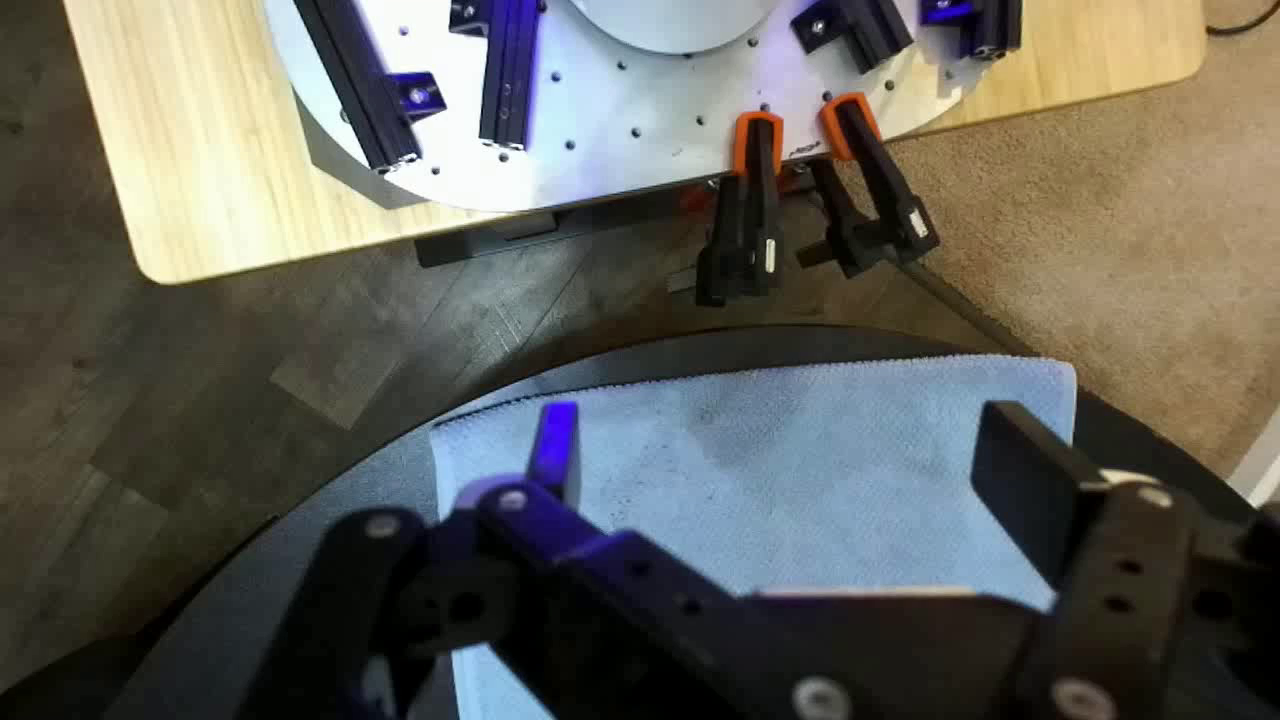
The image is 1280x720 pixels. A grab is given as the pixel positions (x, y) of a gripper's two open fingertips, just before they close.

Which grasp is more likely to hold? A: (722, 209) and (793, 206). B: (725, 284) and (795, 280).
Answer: A

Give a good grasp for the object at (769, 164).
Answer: [[725, 204], [792, 206]]

